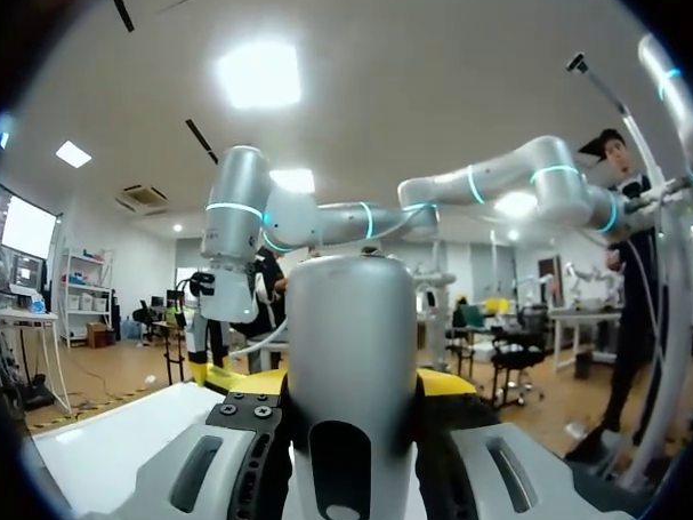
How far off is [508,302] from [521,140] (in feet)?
10.680

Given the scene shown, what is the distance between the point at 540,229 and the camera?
161.36 inches

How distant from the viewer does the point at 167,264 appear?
468.0cm

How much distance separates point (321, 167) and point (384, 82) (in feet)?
4.914

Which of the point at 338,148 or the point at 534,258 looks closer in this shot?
the point at 338,148

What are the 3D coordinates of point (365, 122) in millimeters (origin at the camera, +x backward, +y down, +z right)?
(-2107, -1352, 177)

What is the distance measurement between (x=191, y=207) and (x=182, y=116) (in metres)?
2.388

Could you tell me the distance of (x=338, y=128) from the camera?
2200 mm

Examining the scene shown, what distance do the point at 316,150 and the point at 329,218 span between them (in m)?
2.371

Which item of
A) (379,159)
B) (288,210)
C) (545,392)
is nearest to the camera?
(288,210)

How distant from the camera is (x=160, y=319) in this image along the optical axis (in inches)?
143.94

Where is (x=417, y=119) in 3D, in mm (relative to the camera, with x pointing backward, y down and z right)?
(-1989, -1369, 667)

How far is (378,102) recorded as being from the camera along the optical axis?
1815 millimetres

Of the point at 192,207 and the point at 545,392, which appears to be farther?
the point at 192,207

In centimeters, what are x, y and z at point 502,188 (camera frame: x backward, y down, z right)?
(-45.3, -16.9, 35.5)

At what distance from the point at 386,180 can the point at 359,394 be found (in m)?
3.366

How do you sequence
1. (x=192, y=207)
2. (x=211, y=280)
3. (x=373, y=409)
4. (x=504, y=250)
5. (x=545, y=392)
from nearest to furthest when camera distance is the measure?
(x=373, y=409) < (x=211, y=280) < (x=545, y=392) < (x=192, y=207) < (x=504, y=250)

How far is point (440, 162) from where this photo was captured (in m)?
2.675

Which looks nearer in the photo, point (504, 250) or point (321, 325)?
point (321, 325)

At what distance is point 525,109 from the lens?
146.6 cm

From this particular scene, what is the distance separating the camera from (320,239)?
0.479m

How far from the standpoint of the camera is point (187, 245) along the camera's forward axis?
4.858m

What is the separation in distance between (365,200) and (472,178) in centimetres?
342.5
